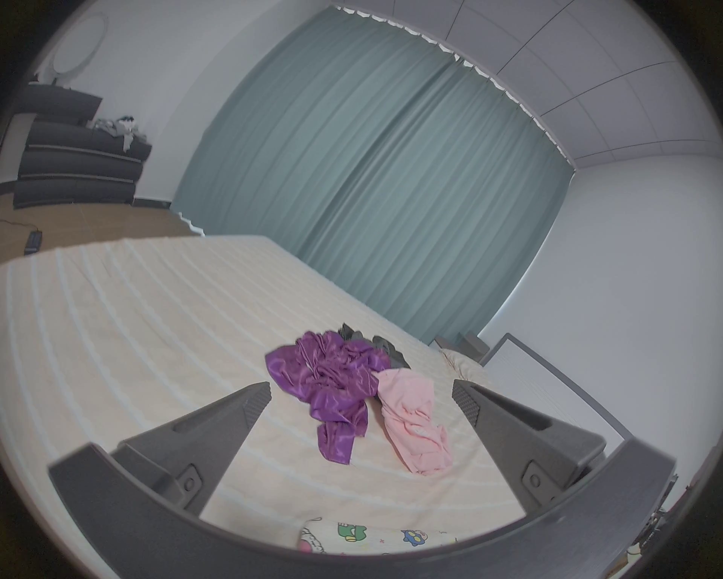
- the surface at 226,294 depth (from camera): 50.0 centimetres
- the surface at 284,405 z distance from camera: 33.6 centimetres
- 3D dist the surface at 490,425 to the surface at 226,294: 62.3 centimetres
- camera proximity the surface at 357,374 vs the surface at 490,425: the surface at 490,425
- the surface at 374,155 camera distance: 132.2 centimetres
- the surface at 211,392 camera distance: 25.7 centimetres
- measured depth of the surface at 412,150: 129.9 centimetres
